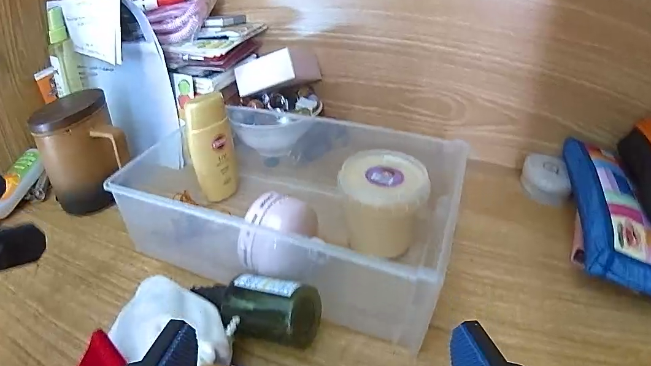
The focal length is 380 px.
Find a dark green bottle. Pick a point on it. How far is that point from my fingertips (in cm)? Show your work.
Where the fingertips would meet: at (325, 333), depth ≈ 12.9 cm
Dark green bottle: at (274, 309), depth ≈ 21.3 cm
Ahead = object depth − fingertip depth = 21.3 − 12.9 = 8.4 cm
Right of the fingertips ≈ -2.8 cm
Down from the fingertips ≈ 1.0 cm
Straight-line distance = √(ahead² + right² + down²) = √(8.4² + (-2.8)² + 1.0²) = 8.9 cm
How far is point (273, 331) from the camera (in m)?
0.213
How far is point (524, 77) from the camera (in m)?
0.346
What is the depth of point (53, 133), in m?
0.284
